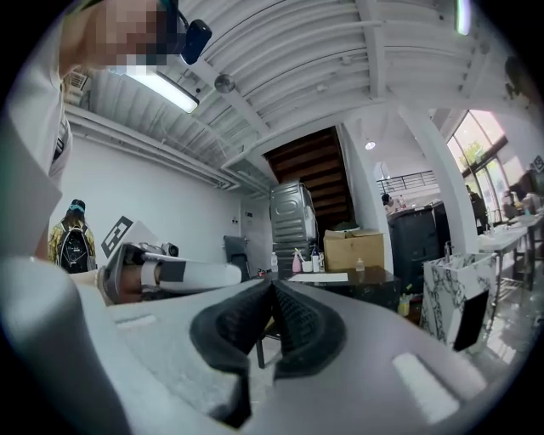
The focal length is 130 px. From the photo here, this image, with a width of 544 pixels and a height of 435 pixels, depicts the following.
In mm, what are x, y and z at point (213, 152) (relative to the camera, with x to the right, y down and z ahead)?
(-1163, -1265, 2240)

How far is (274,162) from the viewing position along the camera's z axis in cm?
245.1

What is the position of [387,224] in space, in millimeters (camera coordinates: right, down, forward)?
(1187, 84, 1070)

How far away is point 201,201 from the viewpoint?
2474 mm

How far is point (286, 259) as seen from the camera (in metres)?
1.63

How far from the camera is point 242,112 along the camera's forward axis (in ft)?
4.72

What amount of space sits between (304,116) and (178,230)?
8.987 ft

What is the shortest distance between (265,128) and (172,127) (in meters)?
1.50

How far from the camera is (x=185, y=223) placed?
2119mm

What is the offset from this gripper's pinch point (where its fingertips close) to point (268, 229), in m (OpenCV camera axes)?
(-0.138, 0.356, 3.827)

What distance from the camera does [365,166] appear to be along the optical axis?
1270 millimetres

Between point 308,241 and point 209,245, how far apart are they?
1981 millimetres

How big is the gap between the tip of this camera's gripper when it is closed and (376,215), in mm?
1521

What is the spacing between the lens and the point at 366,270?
2.731 feet

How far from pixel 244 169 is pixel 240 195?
3.286 ft

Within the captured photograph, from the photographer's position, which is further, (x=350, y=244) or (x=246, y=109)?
(x=246, y=109)

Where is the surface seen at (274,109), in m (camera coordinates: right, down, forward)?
(0.018, -1.548, 1.525)

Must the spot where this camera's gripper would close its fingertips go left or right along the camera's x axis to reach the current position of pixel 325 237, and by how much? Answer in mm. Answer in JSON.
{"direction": "right", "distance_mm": 667}

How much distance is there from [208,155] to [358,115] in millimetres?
2673

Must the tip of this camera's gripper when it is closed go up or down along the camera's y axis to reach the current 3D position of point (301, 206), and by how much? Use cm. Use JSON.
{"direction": "up", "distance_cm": 19.2}

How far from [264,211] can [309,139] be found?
2.58 meters

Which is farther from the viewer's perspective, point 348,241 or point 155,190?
point 155,190

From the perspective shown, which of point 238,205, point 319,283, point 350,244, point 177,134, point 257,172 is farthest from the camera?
point 238,205

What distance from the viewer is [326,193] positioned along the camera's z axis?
2608mm

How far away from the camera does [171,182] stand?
199.1cm

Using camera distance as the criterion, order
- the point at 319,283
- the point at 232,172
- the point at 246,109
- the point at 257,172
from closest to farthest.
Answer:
the point at 319,283 < the point at 246,109 < the point at 232,172 < the point at 257,172
